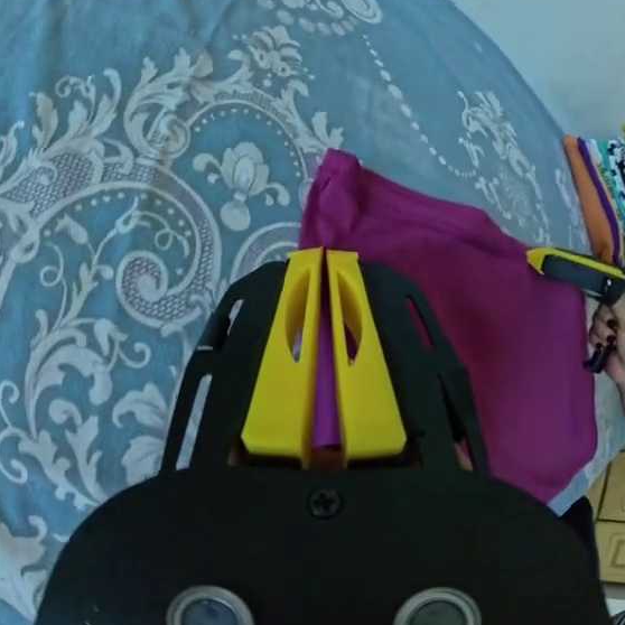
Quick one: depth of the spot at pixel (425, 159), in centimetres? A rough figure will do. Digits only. 37
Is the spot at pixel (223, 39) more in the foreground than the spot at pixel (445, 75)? Yes
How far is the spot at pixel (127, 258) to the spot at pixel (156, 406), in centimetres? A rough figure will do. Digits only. 10
